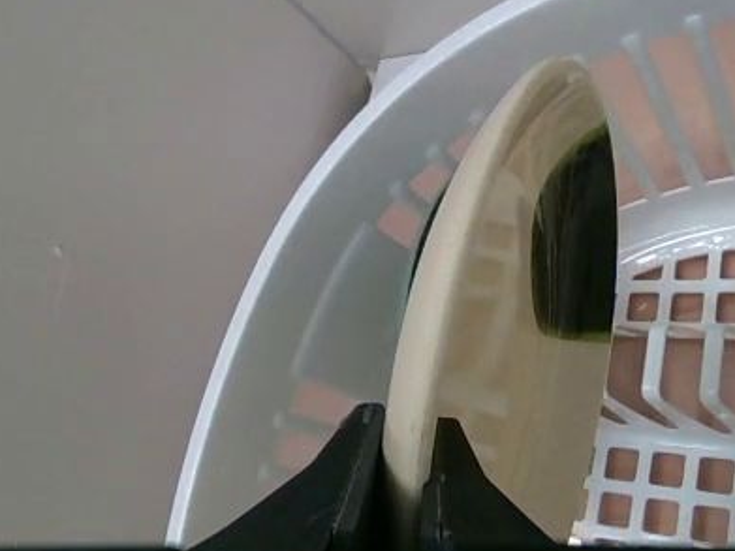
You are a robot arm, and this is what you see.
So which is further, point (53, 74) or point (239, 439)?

It would be point (53, 74).

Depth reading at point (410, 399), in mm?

Looks like 112 millimetres.

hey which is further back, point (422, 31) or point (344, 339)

My answer is point (422, 31).

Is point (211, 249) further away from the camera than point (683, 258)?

yep

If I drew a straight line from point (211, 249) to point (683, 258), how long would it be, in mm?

About 281 millimetres, straight-line.

